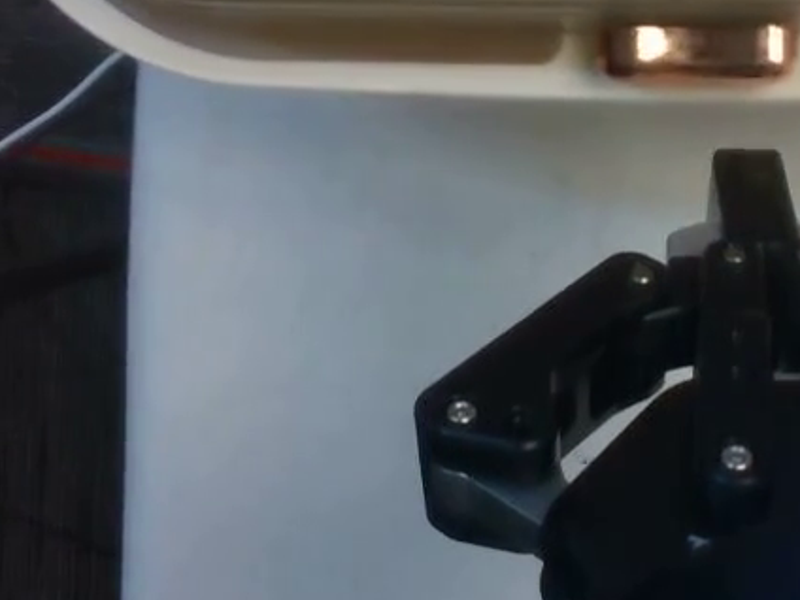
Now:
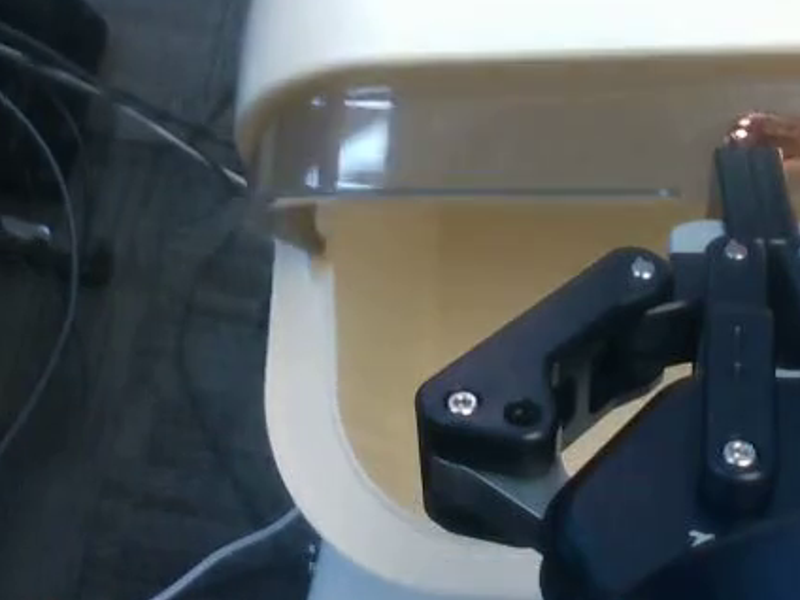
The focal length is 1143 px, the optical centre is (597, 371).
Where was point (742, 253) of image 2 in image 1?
moved
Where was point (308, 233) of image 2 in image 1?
out of view
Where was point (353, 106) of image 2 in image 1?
out of view
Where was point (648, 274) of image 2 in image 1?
moved
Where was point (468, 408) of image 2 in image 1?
moved
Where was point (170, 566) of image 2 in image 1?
[73, 71]
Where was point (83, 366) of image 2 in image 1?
out of view
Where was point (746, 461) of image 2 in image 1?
moved
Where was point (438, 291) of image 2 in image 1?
out of view
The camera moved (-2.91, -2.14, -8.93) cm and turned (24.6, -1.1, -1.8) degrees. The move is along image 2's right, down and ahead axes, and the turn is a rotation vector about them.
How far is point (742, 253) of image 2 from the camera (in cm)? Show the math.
Same point in image 1: it moved, so can't triangulate
Estimated depth: about 18.9 cm
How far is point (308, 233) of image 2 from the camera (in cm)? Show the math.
Same point in image 1: out of view, so can't triangulate
Estimated depth: about 37.4 cm
